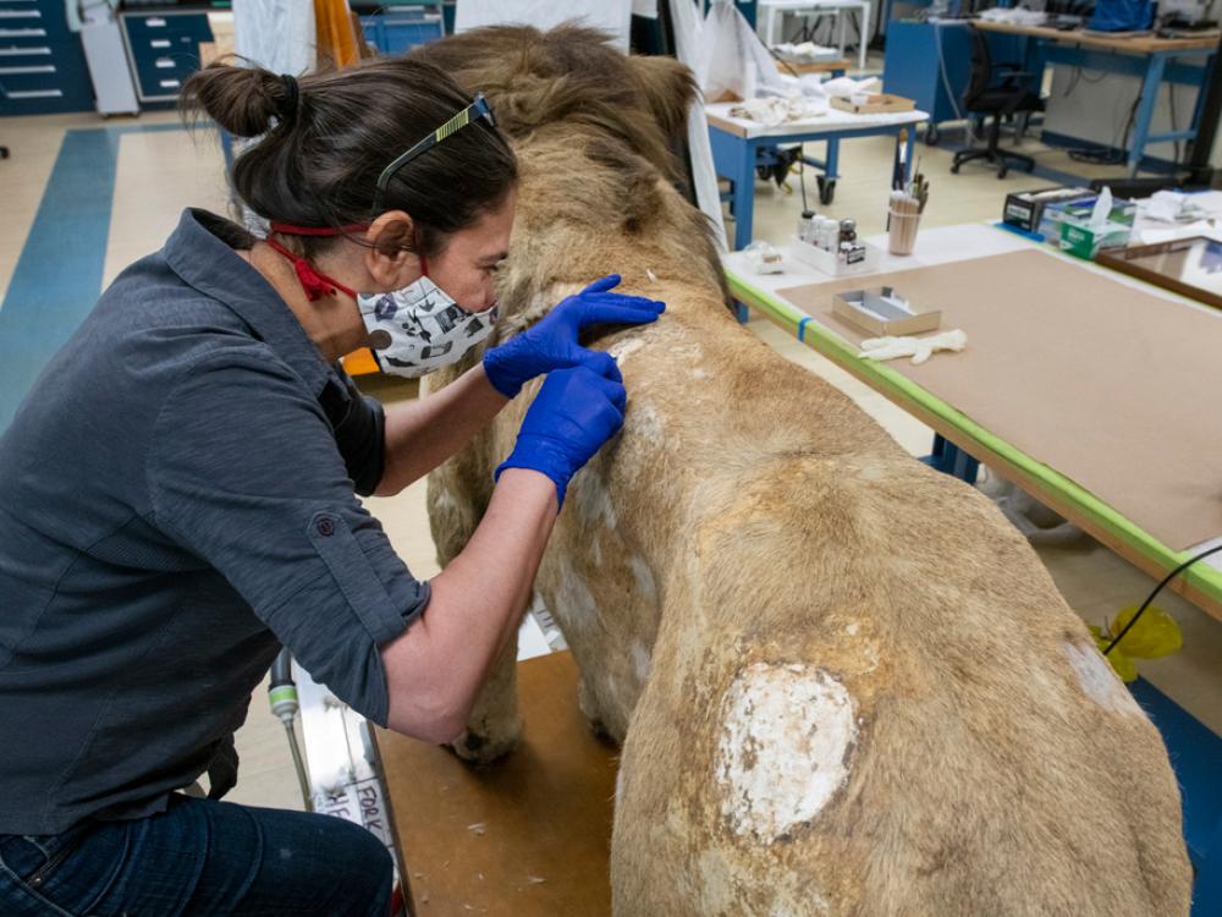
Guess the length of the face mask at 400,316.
0.23m
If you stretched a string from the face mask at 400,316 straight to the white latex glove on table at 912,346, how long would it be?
0.88m
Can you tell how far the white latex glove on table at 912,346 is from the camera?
1.90m
